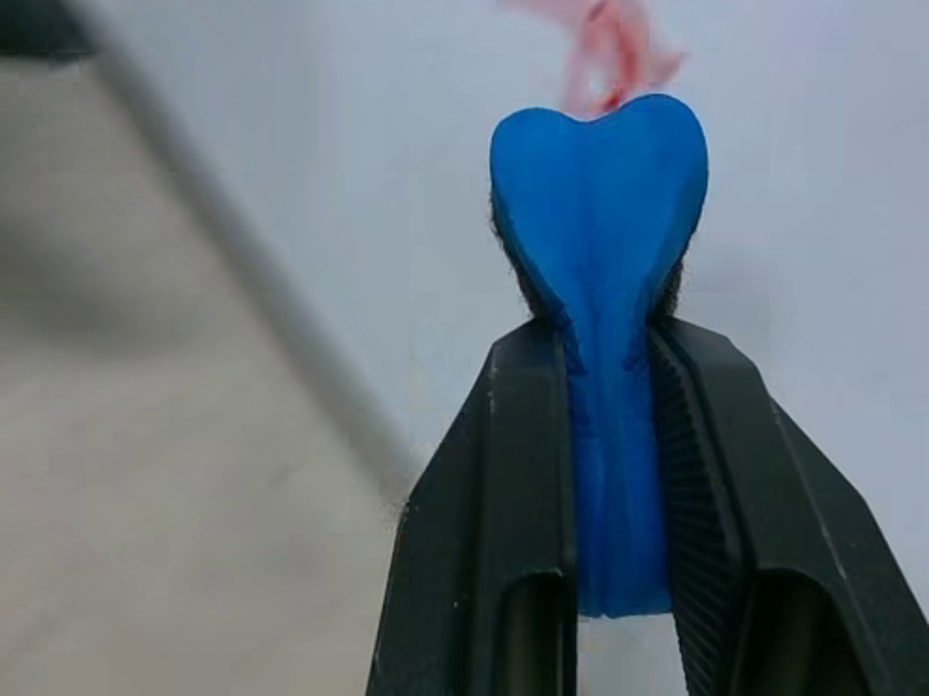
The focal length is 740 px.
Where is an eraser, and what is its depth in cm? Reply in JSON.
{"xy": [601, 242], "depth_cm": 9.8}
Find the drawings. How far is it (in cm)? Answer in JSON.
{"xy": [593, 29], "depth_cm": 15.8}
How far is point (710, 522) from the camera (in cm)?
6.7
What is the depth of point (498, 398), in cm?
7.2
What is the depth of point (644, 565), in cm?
8.0
